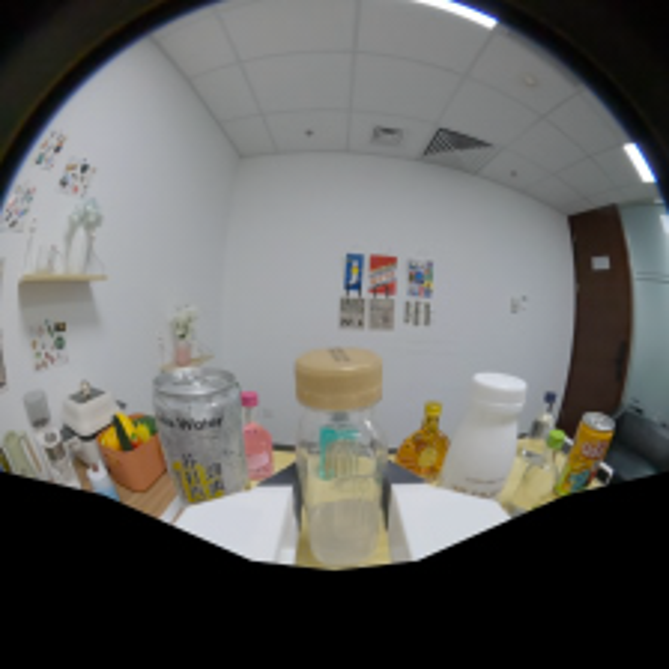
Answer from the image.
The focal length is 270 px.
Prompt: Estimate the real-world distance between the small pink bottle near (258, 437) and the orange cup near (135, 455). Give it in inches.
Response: The distance separating the small pink bottle near (258, 437) and the orange cup near (135, 455) is roughly 20.4 inches.

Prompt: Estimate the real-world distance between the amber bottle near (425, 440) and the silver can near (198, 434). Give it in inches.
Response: The distance separating the amber bottle near (425, 440) and the silver can near (198, 434) is roughly 8.6 inches.

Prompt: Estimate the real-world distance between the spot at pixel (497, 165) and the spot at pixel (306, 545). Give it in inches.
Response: The distance separating the spot at pixel (497, 165) and the spot at pixel (306, 545) is roughly 102.0 inches.

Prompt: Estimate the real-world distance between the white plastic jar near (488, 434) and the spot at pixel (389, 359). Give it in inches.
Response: The distance separating the white plastic jar near (488, 434) and the spot at pixel (389, 359) is roughly 74.8 inches.

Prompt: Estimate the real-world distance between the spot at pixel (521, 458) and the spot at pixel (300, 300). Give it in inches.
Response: The distance separating the spot at pixel (521, 458) and the spot at pixel (300, 300) is roughly 71.3 inches.

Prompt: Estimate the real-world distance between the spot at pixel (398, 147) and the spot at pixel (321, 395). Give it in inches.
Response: The distance separating the spot at pixel (398, 147) and the spot at pixel (321, 395) is roughly 88.7 inches.

